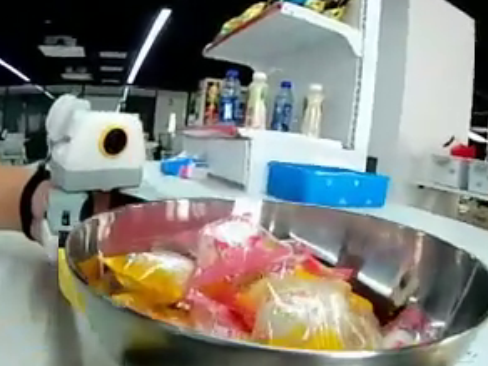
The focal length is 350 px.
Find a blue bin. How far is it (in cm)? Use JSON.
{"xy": [316, 184], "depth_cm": 78.7}
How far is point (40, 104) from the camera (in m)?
5.02
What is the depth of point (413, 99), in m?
2.54
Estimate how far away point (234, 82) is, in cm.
113.5
